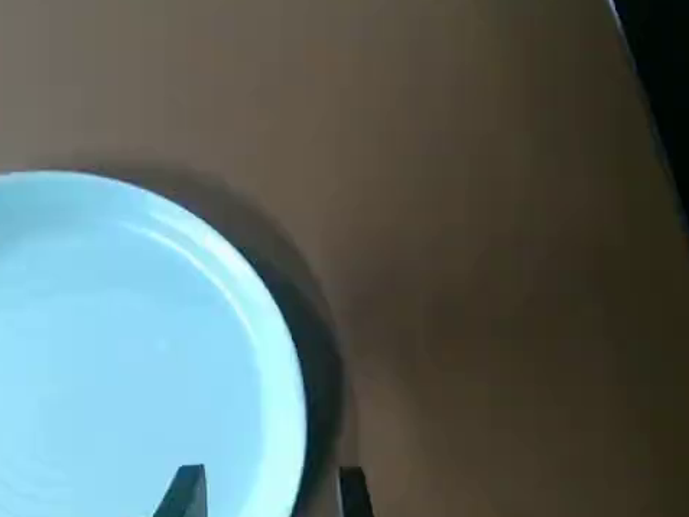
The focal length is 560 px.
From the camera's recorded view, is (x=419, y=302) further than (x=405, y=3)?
No

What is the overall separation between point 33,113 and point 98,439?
0.441 ft

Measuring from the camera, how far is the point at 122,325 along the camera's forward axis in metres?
0.214

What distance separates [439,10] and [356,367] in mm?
171

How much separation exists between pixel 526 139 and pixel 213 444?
0.194m

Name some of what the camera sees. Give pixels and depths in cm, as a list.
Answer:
- blue plate [59,396]: 20.4 cm

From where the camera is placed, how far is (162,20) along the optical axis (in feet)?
0.794

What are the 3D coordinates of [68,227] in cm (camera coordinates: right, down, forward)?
(-10.9, -1.2, 21.4)

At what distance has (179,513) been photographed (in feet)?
0.381

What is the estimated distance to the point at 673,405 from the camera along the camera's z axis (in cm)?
25.8

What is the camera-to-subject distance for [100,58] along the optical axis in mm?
233

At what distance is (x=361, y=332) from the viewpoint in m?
0.235

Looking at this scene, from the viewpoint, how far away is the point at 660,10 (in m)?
0.279

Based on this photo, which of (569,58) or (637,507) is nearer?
(637,507)

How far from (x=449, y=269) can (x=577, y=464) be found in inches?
3.97

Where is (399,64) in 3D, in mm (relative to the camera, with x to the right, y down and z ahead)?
(24, -88, 262)

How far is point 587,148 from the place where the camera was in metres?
0.274
